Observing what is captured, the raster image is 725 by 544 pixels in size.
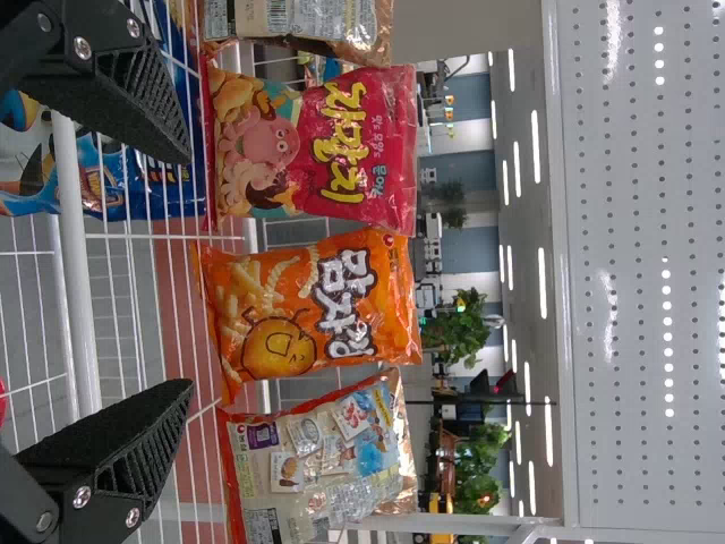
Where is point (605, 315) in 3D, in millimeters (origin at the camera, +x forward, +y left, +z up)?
(476, -255, -50)

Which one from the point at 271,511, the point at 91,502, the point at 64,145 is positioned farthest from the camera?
the point at 271,511

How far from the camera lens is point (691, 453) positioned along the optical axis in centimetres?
46.2

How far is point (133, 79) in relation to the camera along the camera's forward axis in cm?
12.2

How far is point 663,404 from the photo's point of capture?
18.39 inches

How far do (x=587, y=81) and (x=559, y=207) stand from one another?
134 millimetres

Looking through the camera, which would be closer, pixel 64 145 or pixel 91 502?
pixel 91 502

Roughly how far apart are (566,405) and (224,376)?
368 mm

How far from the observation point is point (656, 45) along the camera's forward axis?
0.45 meters

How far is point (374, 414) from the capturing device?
482 mm

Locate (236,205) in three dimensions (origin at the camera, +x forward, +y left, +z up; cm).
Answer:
(44.8, 13.2, 6.4)

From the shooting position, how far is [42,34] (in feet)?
0.32

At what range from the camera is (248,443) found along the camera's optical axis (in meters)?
0.44

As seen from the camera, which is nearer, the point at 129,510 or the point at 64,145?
the point at 129,510

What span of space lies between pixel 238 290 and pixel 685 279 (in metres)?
0.46

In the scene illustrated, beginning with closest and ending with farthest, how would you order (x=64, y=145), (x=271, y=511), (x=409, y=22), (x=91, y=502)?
(x=91, y=502)
(x=64, y=145)
(x=271, y=511)
(x=409, y=22)

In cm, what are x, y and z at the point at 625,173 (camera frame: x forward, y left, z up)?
(46.2, -26.9, 10.0)

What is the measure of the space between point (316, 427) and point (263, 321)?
0.406ft

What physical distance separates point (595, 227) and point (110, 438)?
47.9 centimetres

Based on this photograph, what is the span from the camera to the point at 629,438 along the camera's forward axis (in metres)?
0.47

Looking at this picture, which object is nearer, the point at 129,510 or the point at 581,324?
the point at 129,510

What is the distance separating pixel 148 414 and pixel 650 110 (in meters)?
0.52

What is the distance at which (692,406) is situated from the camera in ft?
1.51
